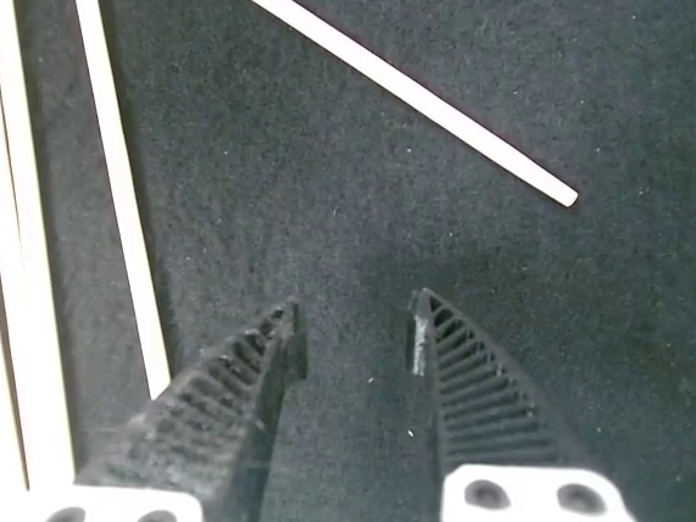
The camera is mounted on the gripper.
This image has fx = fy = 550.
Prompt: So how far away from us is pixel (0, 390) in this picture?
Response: approx. 6.3 in

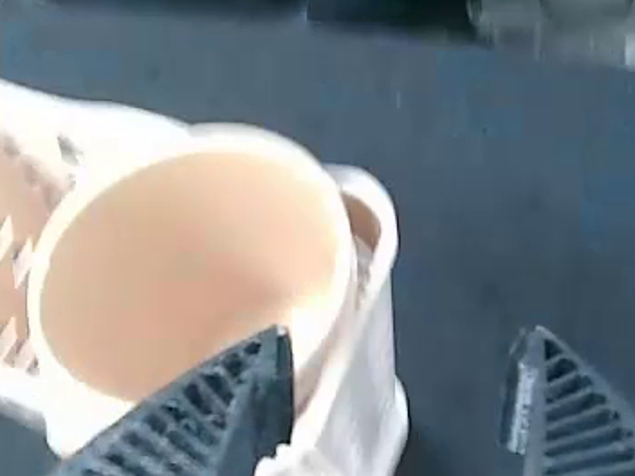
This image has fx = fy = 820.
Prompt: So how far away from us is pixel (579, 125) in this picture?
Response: approx. 14.0 in

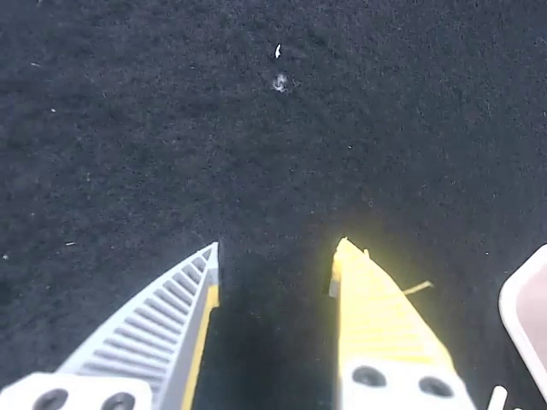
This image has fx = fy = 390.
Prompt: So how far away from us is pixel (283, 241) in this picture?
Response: approx. 6.8 in

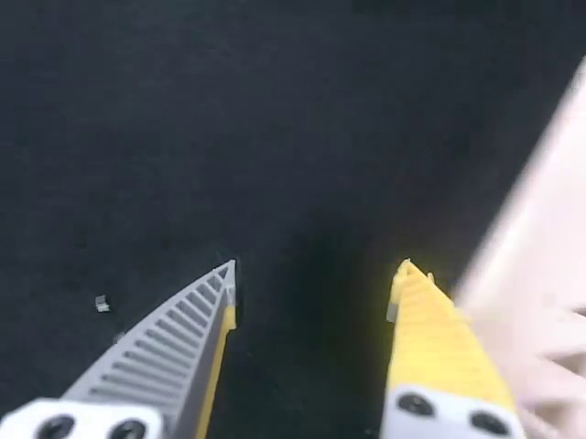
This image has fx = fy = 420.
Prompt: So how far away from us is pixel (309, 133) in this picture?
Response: approx. 6.6 in

